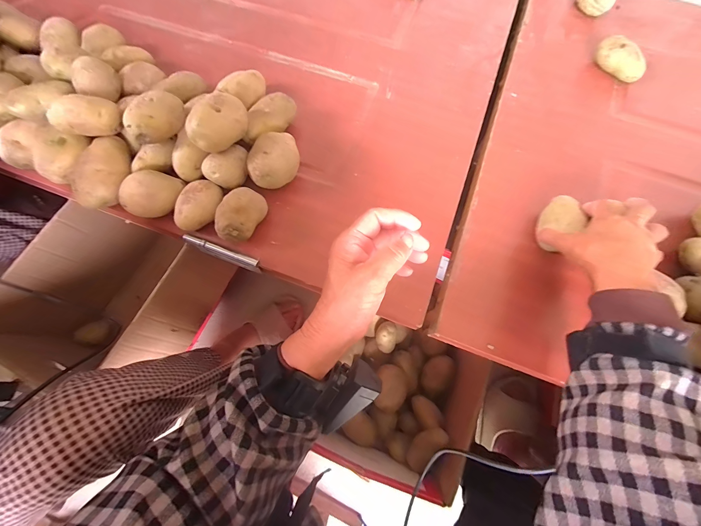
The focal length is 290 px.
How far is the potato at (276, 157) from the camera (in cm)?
39.3
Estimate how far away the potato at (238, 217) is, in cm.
37.4
